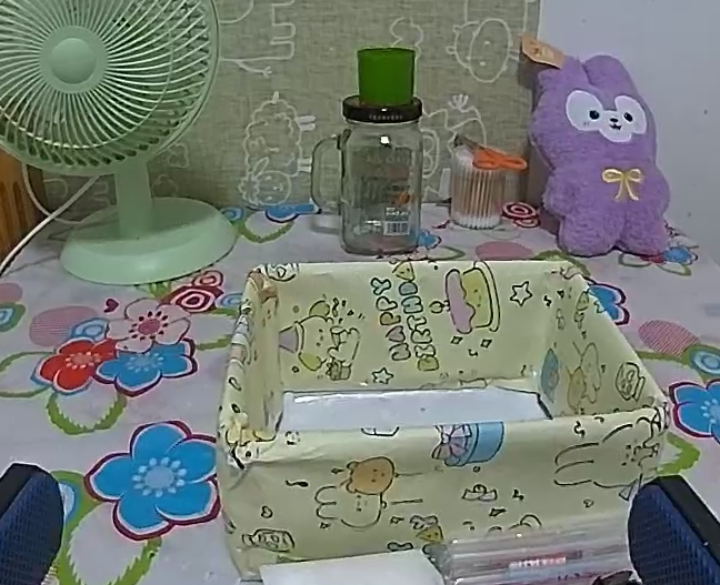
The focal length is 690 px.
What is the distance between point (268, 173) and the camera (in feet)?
2.46

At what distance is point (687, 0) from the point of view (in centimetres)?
67.7

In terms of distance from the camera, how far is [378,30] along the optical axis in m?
0.68

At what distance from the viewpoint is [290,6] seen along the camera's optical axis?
66.6 centimetres

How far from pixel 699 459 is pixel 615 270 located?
265 mm

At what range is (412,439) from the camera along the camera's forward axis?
0.872 feet

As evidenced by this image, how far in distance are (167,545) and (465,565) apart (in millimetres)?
154

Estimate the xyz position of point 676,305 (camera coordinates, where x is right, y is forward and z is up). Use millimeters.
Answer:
(277, 557, -13)

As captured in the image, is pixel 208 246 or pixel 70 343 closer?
pixel 70 343

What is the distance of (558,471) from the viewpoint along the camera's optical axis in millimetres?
280

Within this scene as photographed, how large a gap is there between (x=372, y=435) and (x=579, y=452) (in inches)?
3.52

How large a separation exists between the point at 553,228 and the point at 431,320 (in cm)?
34.2

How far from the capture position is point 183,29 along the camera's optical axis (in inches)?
18.64

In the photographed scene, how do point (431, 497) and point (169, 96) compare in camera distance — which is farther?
point (169, 96)

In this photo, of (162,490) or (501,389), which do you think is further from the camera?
(501,389)

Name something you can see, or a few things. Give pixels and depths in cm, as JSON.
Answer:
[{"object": "green cup", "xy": [382, 167], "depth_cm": 60.7}, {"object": "flowered table", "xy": [136, 488], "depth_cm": 36.7}, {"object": "purple plush rabbit", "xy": [602, 155], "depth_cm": 63.1}, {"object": "small swab pot", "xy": [480, 189], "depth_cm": 68.3}, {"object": "yellow fabric box", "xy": [436, 400], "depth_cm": 42.3}, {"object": "green fan", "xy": [91, 89], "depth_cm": 46.7}]

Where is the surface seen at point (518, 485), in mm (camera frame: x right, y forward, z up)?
(68, 282, -83)

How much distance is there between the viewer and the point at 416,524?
0.29 metres
